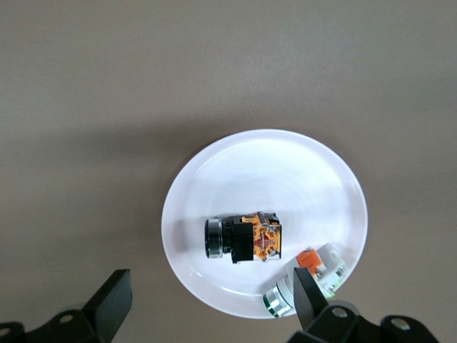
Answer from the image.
1. The pink plate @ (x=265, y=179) closer than 0.06 m to the fingertips?
[1] Yes
[2] No
2
